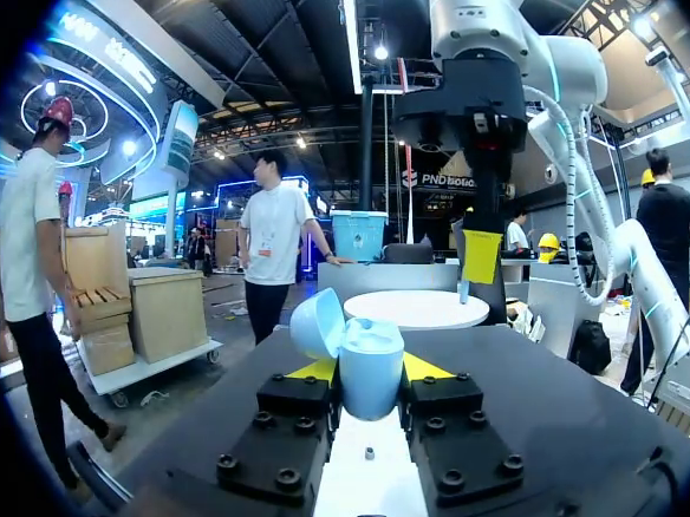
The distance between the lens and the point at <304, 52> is 103.9 inches.
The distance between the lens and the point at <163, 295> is 51.6 inches.
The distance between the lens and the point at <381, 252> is 61.1 inches.
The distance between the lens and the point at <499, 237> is 5.4 inches.
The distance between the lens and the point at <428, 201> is 212.7 inches.
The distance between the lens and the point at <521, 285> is 81.4 inches.
